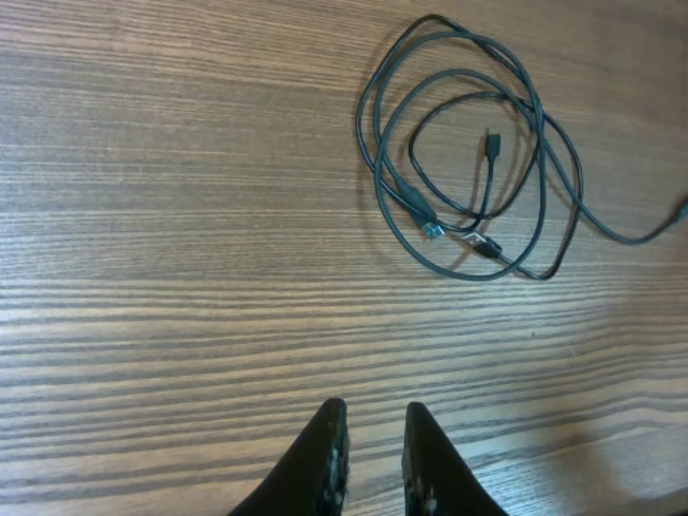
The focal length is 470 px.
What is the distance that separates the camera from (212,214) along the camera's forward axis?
280 millimetres

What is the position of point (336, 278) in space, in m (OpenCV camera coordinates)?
(-0.004, 0.013, 0.302)

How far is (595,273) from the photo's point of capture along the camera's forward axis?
14.59 inches

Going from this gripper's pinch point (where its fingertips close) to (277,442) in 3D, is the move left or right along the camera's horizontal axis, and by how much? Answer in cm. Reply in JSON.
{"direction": "left", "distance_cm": 4.7}

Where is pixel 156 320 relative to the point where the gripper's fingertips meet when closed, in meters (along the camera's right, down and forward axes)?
(-0.111, 0.001, 0.173)

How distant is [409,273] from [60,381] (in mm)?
210

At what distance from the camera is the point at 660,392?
1.273 ft

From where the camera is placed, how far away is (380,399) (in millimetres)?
307

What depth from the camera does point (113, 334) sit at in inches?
10.29

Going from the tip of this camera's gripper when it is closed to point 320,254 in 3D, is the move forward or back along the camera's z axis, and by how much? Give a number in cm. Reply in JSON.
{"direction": "forward", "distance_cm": 20.4}

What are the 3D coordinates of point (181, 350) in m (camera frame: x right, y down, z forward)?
(-0.092, 0.052, 0.271)

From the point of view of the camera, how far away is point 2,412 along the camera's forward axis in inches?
9.63

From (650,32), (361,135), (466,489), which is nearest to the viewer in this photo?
(466,489)

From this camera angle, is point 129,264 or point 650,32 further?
point 650,32

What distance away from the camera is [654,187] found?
15.65 inches

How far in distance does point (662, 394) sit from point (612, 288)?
11.2 cm

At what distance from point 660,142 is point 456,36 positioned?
225mm

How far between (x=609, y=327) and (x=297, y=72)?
1.041 feet

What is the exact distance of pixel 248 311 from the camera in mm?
284

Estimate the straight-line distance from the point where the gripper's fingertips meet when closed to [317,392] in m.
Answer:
0.207

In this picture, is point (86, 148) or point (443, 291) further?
point (443, 291)

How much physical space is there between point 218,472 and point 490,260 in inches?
9.00

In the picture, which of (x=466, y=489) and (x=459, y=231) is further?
(x=459, y=231)

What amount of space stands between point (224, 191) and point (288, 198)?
0.039 metres

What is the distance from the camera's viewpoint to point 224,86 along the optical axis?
0.286 m

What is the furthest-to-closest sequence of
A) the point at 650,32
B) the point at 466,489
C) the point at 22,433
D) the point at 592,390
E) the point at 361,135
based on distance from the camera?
the point at 650,32 > the point at 592,390 > the point at 361,135 > the point at 22,433 > the point at 466,489

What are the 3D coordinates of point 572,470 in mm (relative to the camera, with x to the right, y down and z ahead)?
(182, 170, 354)
